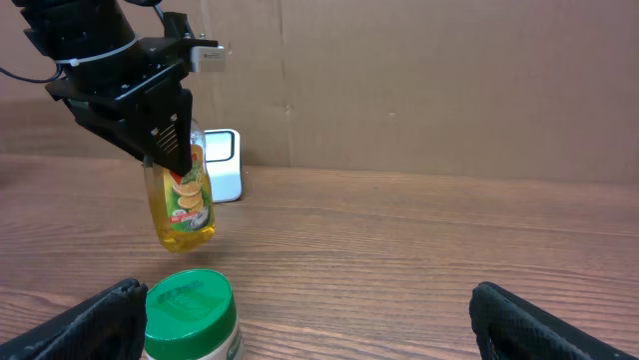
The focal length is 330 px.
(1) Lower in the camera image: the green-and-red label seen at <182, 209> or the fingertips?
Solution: The fingertips are lower in the camera image.
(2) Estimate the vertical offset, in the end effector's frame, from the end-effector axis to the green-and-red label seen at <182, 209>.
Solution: You'd move 92 millimetres down.
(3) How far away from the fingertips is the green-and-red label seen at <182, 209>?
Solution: Estimated at 266 millimetres.
